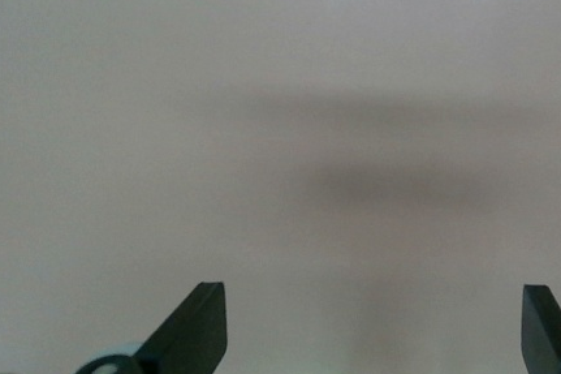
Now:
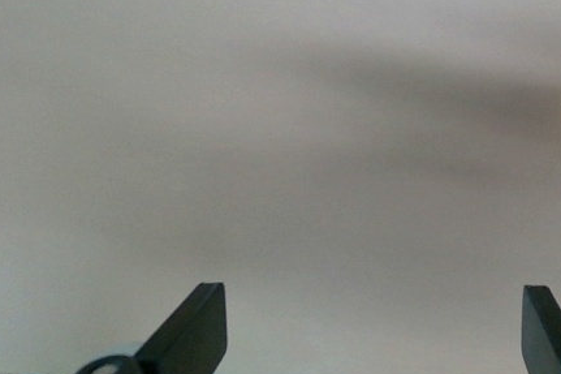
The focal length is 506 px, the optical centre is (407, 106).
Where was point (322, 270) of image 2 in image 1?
out of view
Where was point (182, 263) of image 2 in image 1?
[454, 263]
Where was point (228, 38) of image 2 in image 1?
[496, 48]
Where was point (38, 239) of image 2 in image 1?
[320, 259]
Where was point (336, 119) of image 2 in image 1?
out of view
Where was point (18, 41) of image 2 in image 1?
[306, 78]
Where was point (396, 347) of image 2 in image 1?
out of view
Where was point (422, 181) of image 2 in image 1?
out of view
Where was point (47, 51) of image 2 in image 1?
[332, 84]
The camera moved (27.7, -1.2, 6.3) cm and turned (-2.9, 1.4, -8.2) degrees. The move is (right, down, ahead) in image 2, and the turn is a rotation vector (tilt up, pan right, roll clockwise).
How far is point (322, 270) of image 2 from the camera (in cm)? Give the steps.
Match in image 1: out of view, so can't triangulate
Depth ≈ 57.7 cm
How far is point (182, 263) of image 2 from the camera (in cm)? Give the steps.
Match in image 1: (454, 263)
Lens distortion: small
Corrected for the turn = (454, 263) rotated by (2.9, -1.4, 8.2) degrees = (420, 239)
Parallax in x = 420 - 182 = 238 px
Pixels from centre = 420 - 407 = 13 px
Depth = (focal length * move right - pixels from centre * move ahead) / parallax = (506 * 27.7 - 13 * 6.3) / 238 = (14016.2 - 81.9) / 238 = 13934.3 / 238 = 58.5 cm
